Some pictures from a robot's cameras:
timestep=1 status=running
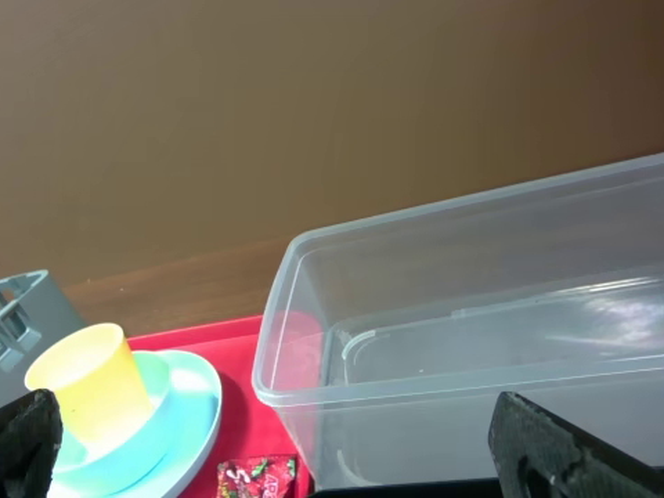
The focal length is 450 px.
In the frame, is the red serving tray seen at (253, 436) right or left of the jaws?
left
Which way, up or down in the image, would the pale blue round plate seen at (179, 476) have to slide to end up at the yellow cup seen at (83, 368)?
up
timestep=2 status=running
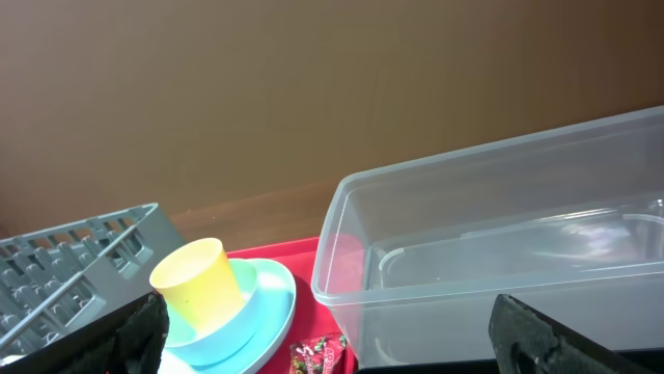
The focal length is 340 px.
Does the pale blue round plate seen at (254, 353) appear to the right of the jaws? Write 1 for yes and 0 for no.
0
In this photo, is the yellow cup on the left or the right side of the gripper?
left
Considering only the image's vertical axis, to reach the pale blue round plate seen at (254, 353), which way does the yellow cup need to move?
down
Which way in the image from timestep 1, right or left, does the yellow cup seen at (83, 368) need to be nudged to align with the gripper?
right
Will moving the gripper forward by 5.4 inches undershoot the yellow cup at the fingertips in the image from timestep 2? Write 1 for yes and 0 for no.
1
